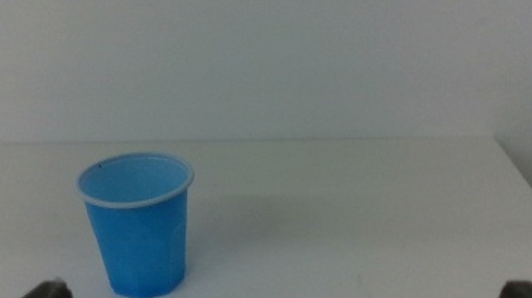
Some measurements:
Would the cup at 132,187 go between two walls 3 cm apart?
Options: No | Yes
No

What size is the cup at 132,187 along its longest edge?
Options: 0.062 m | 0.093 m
0.093 m

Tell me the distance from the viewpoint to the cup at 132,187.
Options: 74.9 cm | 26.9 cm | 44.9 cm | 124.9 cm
44.9 cm

